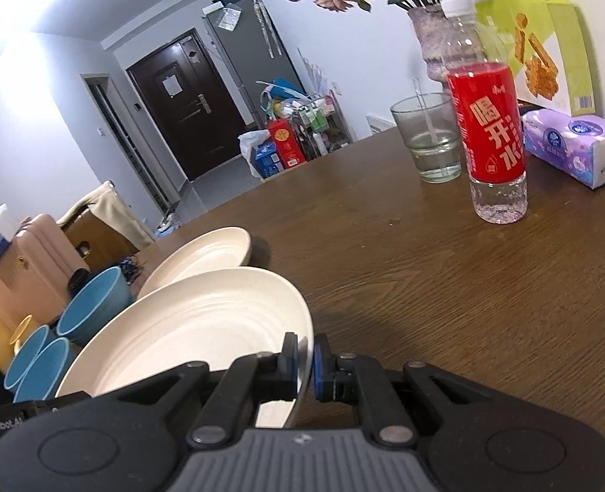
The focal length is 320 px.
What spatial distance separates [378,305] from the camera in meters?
0.283

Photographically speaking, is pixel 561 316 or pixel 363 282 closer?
pixel 561 316

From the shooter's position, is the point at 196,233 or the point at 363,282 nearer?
the point at 363,282

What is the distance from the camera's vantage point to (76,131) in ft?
7.523

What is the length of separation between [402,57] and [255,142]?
1583 mm

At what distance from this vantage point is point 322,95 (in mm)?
2181

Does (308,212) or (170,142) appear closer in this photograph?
(308,212)

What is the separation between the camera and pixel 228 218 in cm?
61.6

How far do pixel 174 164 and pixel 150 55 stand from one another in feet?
6.059

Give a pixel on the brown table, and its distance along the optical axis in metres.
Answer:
[432,291], 0.267 metres

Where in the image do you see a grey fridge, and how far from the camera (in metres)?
(256, 51), 2.636 metres

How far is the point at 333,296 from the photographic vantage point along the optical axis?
319 millimetres

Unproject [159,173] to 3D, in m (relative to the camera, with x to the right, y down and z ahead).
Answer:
(-2.016, -1.042, 4.105)

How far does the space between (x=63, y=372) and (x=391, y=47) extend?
1.138 metres

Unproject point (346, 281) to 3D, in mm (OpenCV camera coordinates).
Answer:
(46, 37, 328)

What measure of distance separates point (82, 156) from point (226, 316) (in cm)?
301.1

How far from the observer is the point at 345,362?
0.321 ft

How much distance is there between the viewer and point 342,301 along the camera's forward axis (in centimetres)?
30.7

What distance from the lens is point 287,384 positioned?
93mm
